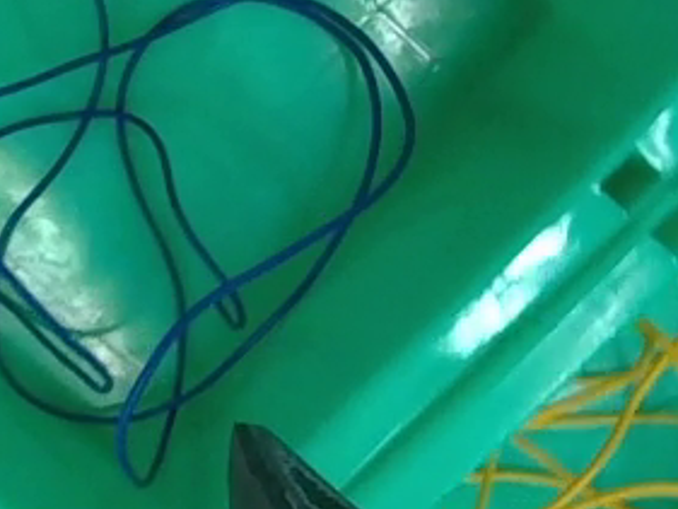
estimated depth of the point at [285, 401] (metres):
0.19
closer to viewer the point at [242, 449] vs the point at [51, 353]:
point at [242, 449]
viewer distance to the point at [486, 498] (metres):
0.23
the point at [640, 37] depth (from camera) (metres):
0.18
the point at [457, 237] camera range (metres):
0.18
